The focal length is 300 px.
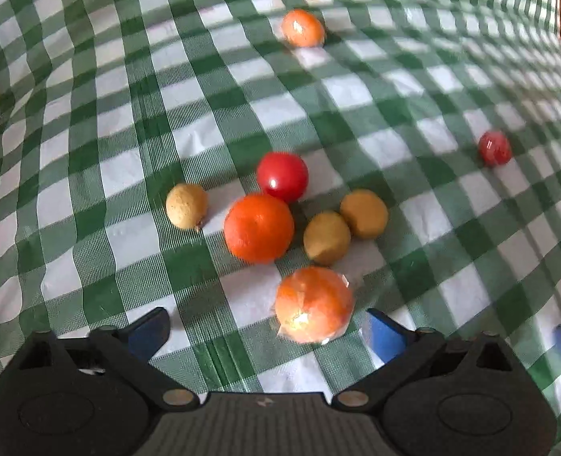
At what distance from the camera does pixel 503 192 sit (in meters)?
0.19

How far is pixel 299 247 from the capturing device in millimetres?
170

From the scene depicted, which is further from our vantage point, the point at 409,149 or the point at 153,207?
the point at 409,149

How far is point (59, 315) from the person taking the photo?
14.5cm

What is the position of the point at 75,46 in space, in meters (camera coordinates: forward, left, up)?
(0.231, 0.230, 0.211)

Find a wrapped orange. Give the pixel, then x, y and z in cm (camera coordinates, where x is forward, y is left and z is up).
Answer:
(314,304), at (12.7, -1.5, -3.3)

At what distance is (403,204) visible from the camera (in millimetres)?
182

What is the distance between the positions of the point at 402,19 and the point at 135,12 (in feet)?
1.02

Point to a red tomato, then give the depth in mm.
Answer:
(283,176), 163 mm

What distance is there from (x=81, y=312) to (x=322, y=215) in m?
0.16

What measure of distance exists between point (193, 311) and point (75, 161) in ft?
0.50

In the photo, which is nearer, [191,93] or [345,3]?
[191,93]

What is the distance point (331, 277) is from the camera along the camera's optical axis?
0.13 m

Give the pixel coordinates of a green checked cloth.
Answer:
(76, 132)

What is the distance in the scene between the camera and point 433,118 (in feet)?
0.70

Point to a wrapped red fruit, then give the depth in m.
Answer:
(495, 148), 0.194 m

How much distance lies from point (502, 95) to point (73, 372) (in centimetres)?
39.0

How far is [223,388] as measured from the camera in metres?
0.14

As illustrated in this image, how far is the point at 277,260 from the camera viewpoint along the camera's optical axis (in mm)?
167

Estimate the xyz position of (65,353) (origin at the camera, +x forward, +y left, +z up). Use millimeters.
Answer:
(65, 63, -37)

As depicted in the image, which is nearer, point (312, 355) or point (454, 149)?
point (312, 355)
